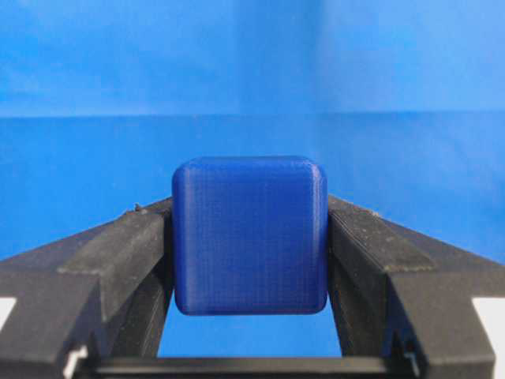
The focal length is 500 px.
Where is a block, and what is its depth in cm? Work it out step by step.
Location: (250, 234)
Opposite edges: (250, 156), (250, 314)
Size in the image = 314 - 156 = 158 px
True size ≈ 4.3 cm
Depth = focal length · true size / size in the image = 500 · 4.3 / 158 = 13.6 cm
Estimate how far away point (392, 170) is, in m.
0.382
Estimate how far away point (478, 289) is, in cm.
8.9
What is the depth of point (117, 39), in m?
0.373
